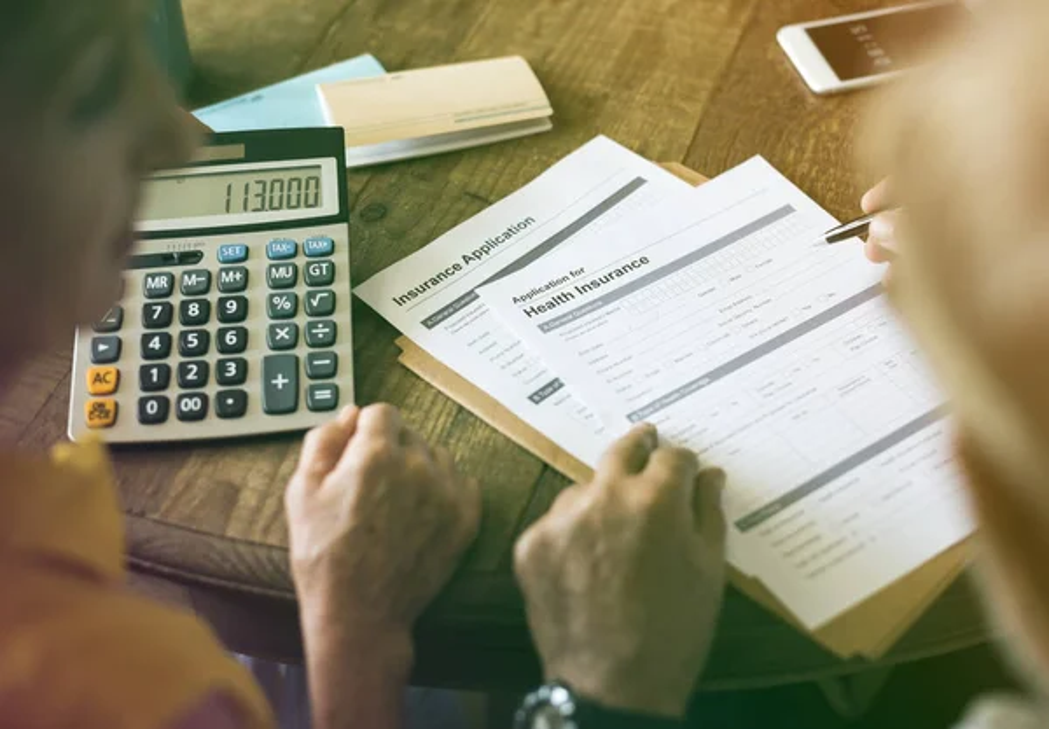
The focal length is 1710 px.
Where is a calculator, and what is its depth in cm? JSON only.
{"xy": [229, 298], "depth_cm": 79.9}
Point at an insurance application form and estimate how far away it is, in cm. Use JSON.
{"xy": [759, 381], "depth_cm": 77.6}
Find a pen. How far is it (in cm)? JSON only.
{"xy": [848, 229], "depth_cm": 83.4}
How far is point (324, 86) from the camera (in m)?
0.925
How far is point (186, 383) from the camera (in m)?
0.772
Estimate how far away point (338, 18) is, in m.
0.988
